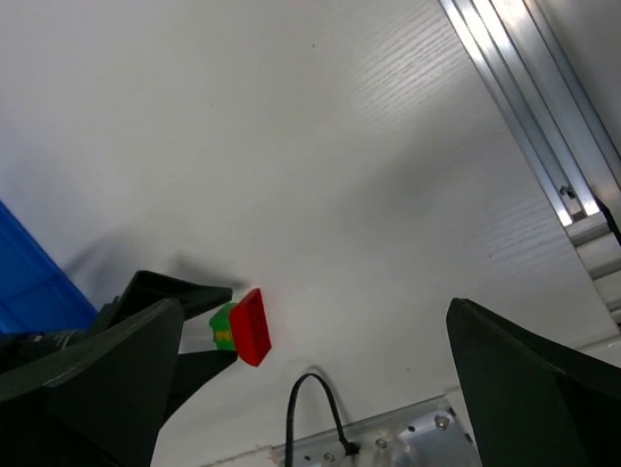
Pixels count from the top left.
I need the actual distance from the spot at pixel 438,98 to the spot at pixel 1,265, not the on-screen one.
Approximately 43.5 cm
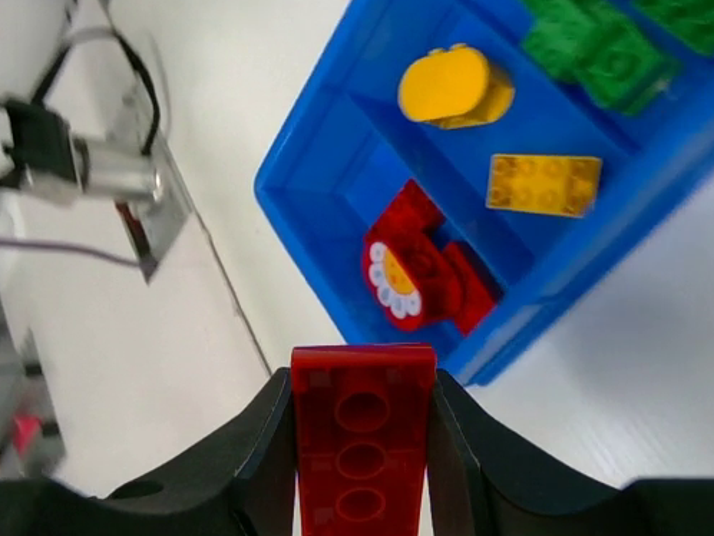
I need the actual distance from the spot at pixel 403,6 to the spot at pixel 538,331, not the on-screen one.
Approximately 21.0 cm
